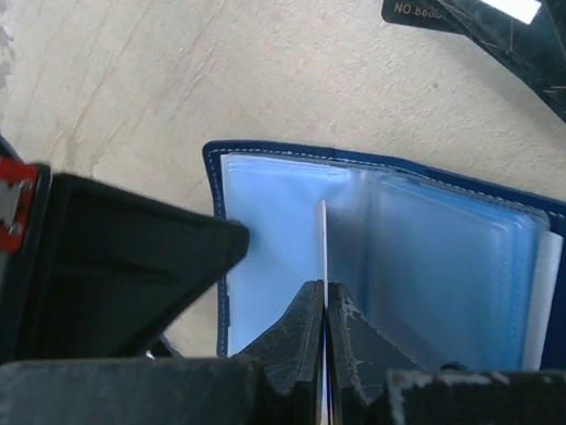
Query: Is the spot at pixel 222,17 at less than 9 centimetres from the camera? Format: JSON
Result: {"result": false}
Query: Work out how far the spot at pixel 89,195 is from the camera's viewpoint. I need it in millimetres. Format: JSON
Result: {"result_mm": 135}
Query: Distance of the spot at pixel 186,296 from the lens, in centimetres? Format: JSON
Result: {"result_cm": 16.6}
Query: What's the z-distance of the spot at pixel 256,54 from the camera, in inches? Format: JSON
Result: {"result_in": 7.2}
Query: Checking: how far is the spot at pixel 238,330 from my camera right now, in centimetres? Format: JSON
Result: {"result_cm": 21.1}
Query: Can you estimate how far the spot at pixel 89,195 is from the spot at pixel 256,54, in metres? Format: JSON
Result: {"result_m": 0.086}
